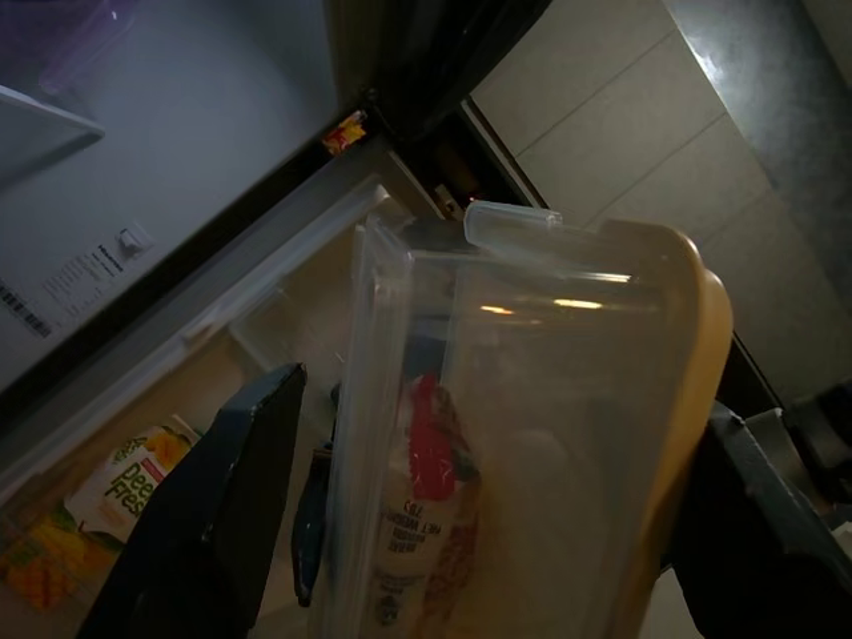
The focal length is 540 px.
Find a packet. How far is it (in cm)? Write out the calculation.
Location: (430, 499)
Endpoints: (382, 504), (476, 518)
Span in pixels = sqrt((476 - 382)**2 + (518 - 504)**2) = 95 px
Actual span ~ 1.6 cm
Distance = focal length * actual span / span in pixels = 540 * 1.6 / 95 = 9.1 cm
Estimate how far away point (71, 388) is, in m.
0.557
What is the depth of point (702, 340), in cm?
7.1
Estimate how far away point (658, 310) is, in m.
0.073
